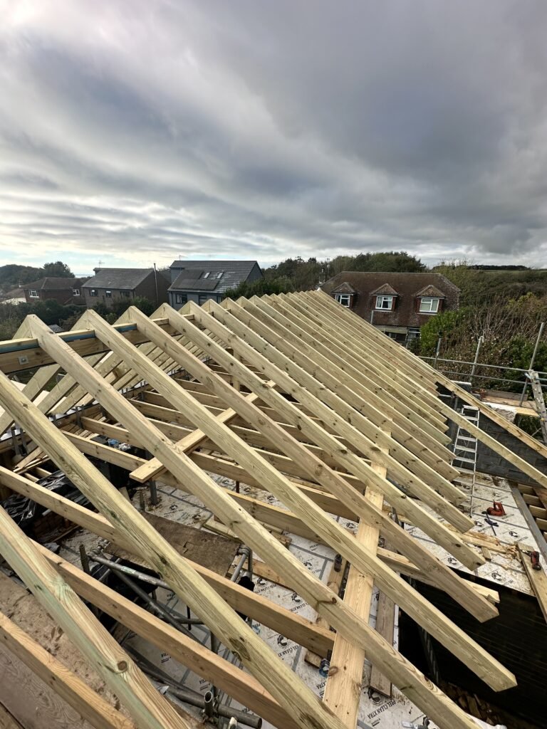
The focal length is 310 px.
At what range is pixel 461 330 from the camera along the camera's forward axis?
14.5m

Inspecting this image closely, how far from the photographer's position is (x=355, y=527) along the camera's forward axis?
5660 millimetres

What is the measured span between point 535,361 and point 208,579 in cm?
1304

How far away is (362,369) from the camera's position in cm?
527

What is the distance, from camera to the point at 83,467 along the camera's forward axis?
1.87 meters

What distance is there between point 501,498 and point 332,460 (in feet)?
19.7

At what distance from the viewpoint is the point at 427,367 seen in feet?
26.3

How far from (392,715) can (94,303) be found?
41.1m

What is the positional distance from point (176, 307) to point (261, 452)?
3182 centimetres

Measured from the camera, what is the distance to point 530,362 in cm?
999

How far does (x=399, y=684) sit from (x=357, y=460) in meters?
1.54

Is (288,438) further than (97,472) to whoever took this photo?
Yes

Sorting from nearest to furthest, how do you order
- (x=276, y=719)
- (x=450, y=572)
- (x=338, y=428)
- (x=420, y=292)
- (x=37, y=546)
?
(x=276, y=719) → (x=37, y=546) → (x=450, y=572) → (x=338, y=428) → (x=420, y=292)

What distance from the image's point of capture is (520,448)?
329 inches

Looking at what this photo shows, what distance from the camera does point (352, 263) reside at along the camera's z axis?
136 feet

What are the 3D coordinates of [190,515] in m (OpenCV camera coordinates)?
(-1.49, 2.72, 5.49)

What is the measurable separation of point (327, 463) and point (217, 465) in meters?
1.37

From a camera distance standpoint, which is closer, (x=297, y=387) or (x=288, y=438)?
(x=288, y=438)

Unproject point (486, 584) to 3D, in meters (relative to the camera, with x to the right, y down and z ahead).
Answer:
(3.50, 3.63, 5.03)

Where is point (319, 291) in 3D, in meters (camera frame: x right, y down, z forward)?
(1.43, -2.27, 9.48)

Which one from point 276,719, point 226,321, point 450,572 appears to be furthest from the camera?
point 226,321

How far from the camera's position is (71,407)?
4.63 m

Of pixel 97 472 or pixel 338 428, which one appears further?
pixel 338 428
